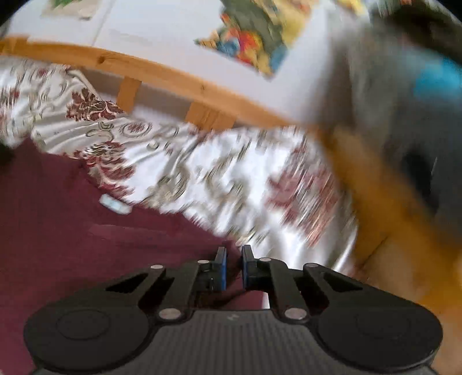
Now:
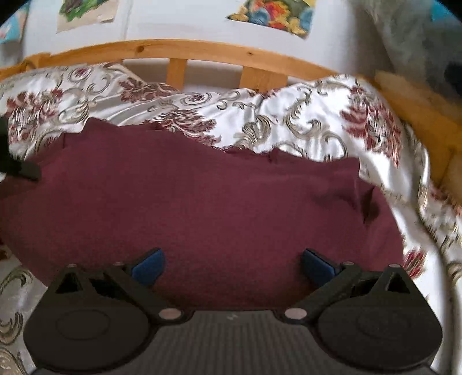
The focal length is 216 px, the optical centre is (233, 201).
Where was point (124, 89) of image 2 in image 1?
[74, 102]
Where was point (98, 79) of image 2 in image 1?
[54, 85]
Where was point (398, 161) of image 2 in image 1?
[319, 237]
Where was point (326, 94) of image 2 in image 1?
[265, 150]
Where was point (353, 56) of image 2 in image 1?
[316, 105]
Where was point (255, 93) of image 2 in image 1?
[196, 132]
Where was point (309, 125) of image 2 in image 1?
[229, 187]
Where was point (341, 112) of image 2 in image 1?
[270, 176]
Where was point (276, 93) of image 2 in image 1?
[214, 138]
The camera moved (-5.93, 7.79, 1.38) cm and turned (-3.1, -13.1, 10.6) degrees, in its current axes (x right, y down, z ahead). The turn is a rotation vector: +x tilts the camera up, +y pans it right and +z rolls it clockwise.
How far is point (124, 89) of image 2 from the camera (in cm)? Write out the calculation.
Same point in image 1: (74, 102)
Lens distortion: too large to triangulate
Estimated depth ≈ 41.1 cm
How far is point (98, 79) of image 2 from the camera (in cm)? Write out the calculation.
Same point in image 1: (54, 85)
Lens distortion: too large to triangulate
Estimated depth ≈ 38.4 cm
